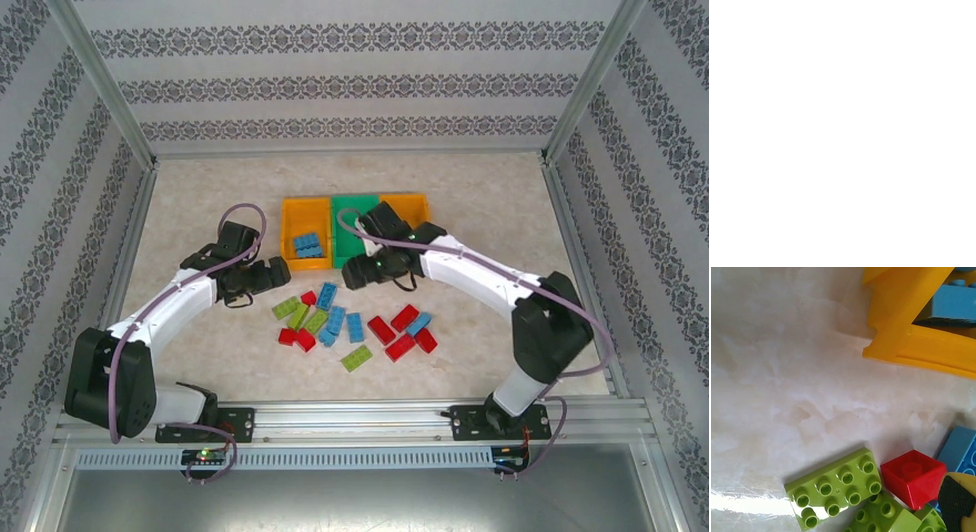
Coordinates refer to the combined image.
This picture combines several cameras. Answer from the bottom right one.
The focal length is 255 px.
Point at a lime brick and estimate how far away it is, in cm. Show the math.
Position in the image: (835, 486)
Opposite edges: (793, 508), (876, 469)
Span in the image = √((876 − 793)² + (508 − 469)²) = 92 px
Physical span ≈ 6.2 cm
Depth = focal length × physical span / span in the image = 255 × 6.2 / 92 = 17.2 cm
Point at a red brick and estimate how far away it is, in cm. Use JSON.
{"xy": [913, 478], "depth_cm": 16.2}
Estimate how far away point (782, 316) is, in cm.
15.8
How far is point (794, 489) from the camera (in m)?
0.16
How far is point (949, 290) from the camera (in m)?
0.15
